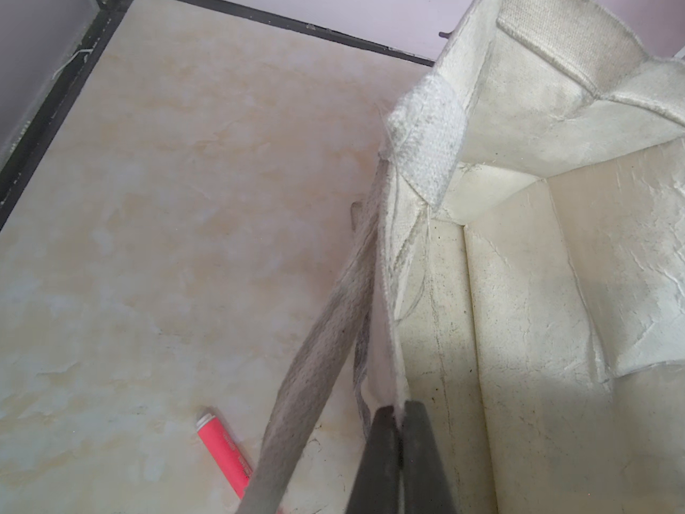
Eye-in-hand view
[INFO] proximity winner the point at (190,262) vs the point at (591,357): point at (591,357)
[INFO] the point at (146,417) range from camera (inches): 12.7
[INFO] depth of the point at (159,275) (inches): 14.3
